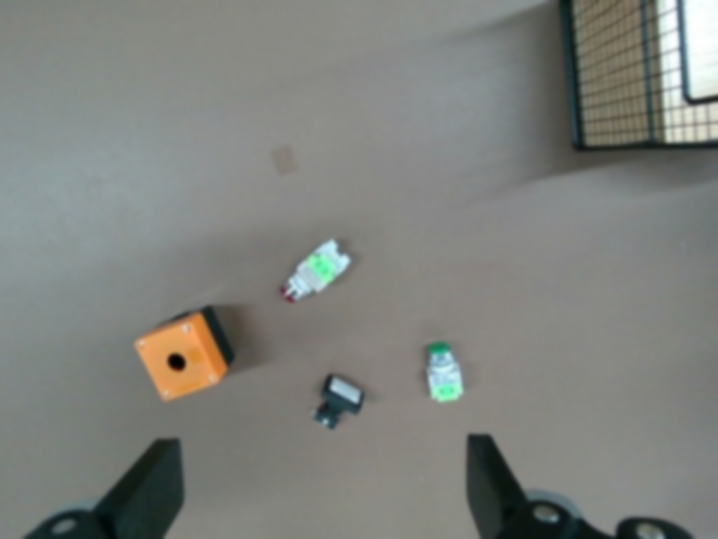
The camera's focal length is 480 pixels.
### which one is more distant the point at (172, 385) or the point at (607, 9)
the point at (172, 385)

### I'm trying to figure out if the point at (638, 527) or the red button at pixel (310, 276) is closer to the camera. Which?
the point at (638, 527)

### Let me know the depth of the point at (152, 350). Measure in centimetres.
53.2 centimetres

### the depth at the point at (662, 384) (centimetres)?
57.9 centimetres

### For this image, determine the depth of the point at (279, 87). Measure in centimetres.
51.9 centimetres

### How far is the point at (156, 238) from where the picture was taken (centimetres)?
56.6 centimetres

